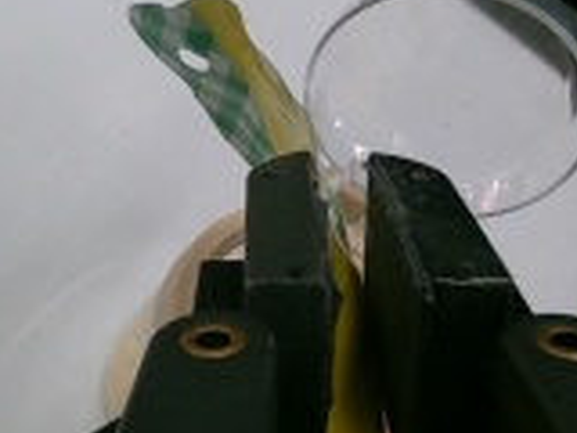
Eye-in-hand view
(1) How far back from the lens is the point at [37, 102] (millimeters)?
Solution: 331
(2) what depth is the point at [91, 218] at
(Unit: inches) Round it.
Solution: 13
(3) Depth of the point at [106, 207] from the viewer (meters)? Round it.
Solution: 0.32
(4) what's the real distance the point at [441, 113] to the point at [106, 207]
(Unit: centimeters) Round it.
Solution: 16
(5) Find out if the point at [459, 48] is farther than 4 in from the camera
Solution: Yes
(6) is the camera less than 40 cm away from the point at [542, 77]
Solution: Yes
